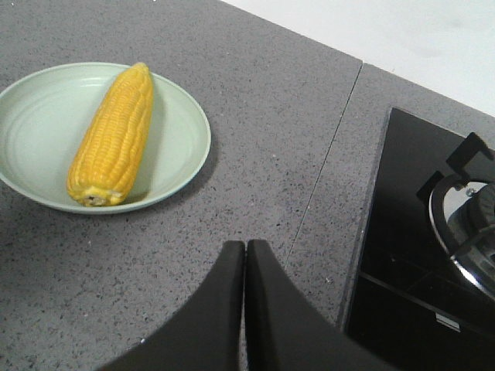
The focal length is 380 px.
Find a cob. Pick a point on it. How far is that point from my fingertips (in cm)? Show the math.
Where the fingertips would meet: pixel (247, 269), depth ≈ 12.0 cm
Cob: pixel (107, 160), depth ≈ 30.2 cm
Forward = object depth − fingertip depth = 30.2 − 12.0 = 18.2 cm
Right of the fingertips ≈ -11.0 cm
Down from the fingertips ≈ -4.1 cm
Distance = √(forward² + right² + down²) = √(18.2² + (-11.0)² + (-4.1)²) = 21.7 cm
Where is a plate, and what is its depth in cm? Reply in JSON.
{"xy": [49, 107], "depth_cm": 37.9}
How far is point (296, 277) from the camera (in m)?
0.33
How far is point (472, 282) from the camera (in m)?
0.36
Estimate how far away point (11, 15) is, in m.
0.48
